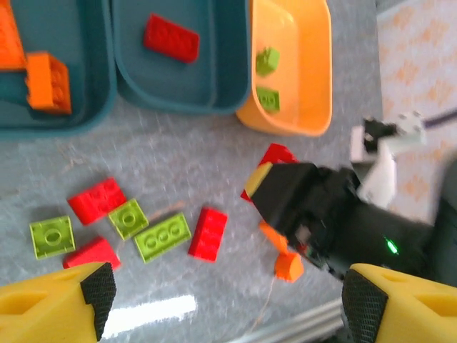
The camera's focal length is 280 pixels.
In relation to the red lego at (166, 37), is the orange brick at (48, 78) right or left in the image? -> left
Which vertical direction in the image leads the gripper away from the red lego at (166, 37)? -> down
